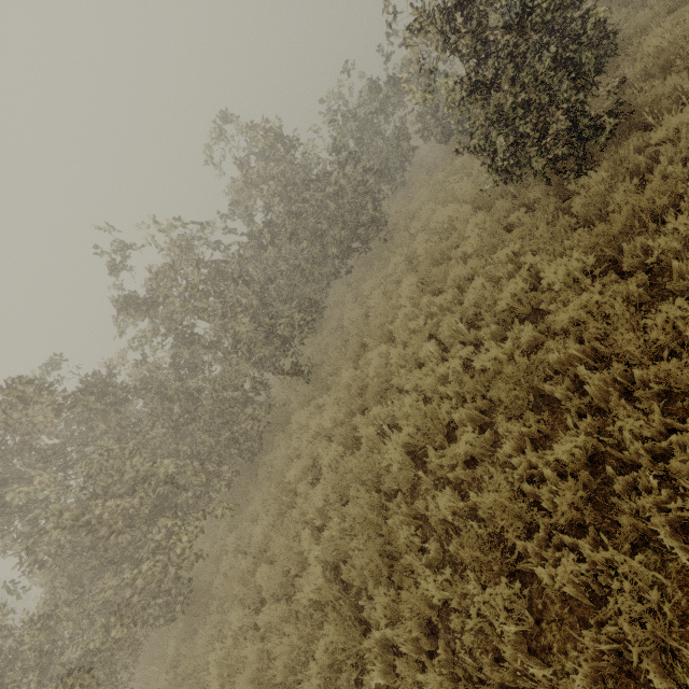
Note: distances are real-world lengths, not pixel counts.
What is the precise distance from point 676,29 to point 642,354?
23.4 ft

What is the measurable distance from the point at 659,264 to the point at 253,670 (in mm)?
8307

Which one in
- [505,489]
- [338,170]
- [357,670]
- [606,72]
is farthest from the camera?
[338,170]

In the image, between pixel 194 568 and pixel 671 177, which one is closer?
pixel 671 177

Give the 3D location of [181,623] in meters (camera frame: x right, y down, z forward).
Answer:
(-3.82, 6.54, 8.06)

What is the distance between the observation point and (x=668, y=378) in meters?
3.43

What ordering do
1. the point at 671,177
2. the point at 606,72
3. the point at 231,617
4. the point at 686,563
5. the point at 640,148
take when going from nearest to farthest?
1. the point at 686,563
2. the point at 671,177
3. the point at 640,148
4. the point at 231,617
5. the point at 606,72

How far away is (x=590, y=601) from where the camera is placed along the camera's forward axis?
320cm

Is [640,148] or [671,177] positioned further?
[640,148]

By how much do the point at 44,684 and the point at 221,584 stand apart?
3.24 meters

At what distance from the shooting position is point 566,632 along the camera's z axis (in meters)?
3.21

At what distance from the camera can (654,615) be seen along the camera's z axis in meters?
2.85

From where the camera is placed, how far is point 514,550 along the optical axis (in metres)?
3.96

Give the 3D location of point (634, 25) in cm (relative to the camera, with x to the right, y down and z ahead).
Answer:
(646, -711, 768)

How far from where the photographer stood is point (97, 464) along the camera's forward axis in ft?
25.2

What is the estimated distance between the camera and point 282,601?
20.2 feet

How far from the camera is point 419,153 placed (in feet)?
59.6

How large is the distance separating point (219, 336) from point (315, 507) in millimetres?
5886

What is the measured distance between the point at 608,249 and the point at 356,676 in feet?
22.1

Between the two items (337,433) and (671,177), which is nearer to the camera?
(671,177)

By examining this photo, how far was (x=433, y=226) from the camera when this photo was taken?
1036 centimetres

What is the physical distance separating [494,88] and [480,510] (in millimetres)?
6429

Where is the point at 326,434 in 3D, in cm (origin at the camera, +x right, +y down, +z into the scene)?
(-44, 221, 848)
